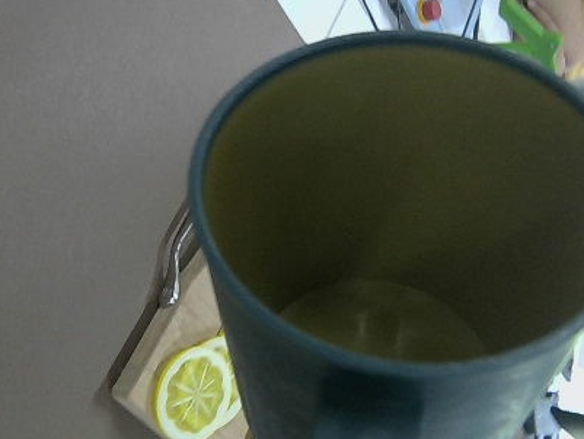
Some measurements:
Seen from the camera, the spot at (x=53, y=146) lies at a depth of 0.36 m.
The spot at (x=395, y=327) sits 0.19 m from the camera.
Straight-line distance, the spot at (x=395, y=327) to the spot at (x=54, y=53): 0.26 m.
